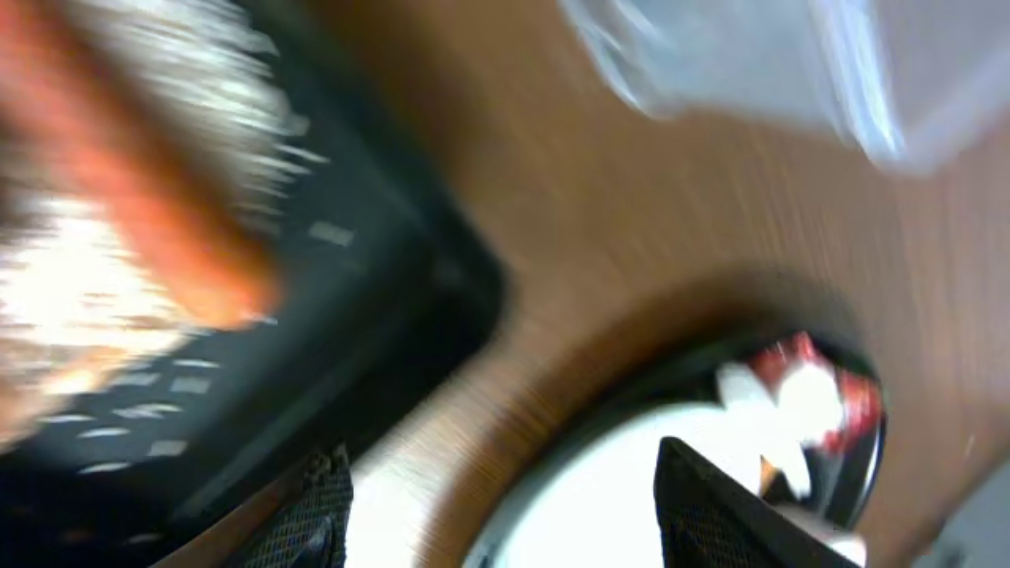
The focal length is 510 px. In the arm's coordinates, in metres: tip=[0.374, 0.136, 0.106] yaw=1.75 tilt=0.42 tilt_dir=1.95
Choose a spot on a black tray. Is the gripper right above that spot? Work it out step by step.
Black tray: pixel (387, 316)
Going straight down, the gripper lands at: (380, 270)
Error right in the picture ≈ 0.001 m
Error up in the picture ≈ -0.019 m
Picture right, in the arm's axes = (cos(yaw), sin(yaw)) = (cos(1.75), sin(1.75)) = (-0.178, 0.984)
Picture up, in the arm's axes = (-sin(yaw), cos(yaw)) = (-0.984, -0.178)
Move = error right × picture right + error up × picture up = 0.001 × (-0.178, 0.984) + (-0.019) × (-0.984, -0.178) = (0.019, 0.004) m
New position = tip + move = (0.374, 0.136) + (0.019, 0.004) = (0.393, 0.140) m
Length of the move = √(0.019² + 0.004²) = 0.019 m
Lined up (within 0.02 m)? 0.019 < 0.02, so yes
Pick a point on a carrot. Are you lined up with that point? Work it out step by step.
Carrot: pixel (86, 120)
Going straight down, the gripper lands at: (380, 270)
Error right in the picture ≈ -0.071 m
Error up in the picture ≈ 0.058 m
Picture right, in the arm's axes = (cos(yaw), sin(yaw)) = (cos(1.75), sin(1.75)) = (-0.178, 0.984)
Picture up, in the arm's axes = (-sin(yaw), cos(yaw)) = (-0.984, -0.178)
Move = error right × picture right + error up × picture up = -0.071 × (-0.178, 0.984) + 0.058 × (-0.984, -0.178) = (-0.044, -0.080) m
New position = tip + move = (0.374, 0.136) + (-0.044, -0.080) = (0.330, 0.056) m
Length of the move = √((-0.044)² + (-0.080)²) = 0.091 m
Lined up (within 0.02 m)? 0.091 ≥ 0.02, so no
